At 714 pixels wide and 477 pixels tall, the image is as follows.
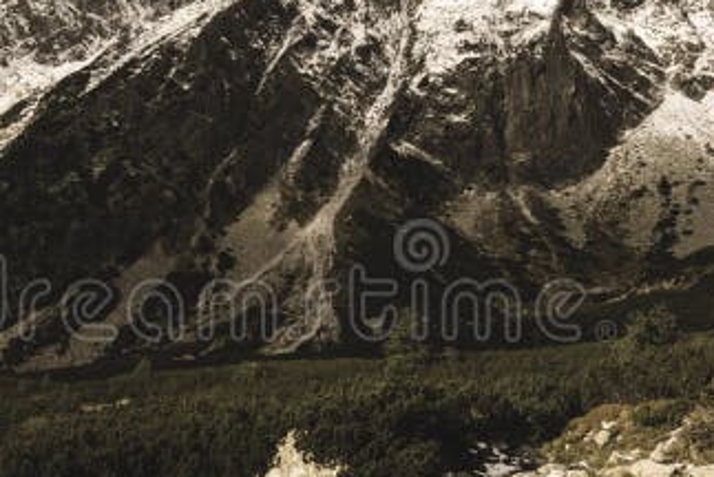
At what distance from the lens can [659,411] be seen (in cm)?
1401

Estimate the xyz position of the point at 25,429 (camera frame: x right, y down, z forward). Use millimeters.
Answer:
(-8289, 4822, 19045)

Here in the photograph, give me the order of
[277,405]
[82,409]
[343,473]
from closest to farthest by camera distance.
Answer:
1. [343,473]
2. [277,405]
3. [82,409]

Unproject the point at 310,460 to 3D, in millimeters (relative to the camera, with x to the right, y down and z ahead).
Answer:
(-798, 3664, 12859)

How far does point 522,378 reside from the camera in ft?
76.4

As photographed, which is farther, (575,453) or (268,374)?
(268,374)

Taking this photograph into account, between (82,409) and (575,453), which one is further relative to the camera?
(82,409)

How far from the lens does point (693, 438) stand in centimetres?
1235

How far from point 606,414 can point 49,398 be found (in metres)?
25.0

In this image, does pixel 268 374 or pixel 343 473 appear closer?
pixel 343 473

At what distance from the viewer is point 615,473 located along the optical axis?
11498 millimetres

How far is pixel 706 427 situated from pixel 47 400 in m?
26.6

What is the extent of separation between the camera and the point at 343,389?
65.4ft

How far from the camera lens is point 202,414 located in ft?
55.8

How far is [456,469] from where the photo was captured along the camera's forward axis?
13431 millimetres

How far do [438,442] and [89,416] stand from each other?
9577 mm

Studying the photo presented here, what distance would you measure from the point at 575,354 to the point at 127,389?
25269 mm

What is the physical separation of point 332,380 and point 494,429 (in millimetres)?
17923

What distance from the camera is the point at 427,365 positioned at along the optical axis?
133 feet

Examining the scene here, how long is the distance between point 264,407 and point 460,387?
646cm

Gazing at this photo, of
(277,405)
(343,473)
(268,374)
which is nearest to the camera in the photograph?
(343,473)

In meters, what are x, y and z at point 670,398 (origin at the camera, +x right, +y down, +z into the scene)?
(5.66, 3.01, 15.15)

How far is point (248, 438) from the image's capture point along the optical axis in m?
14.2
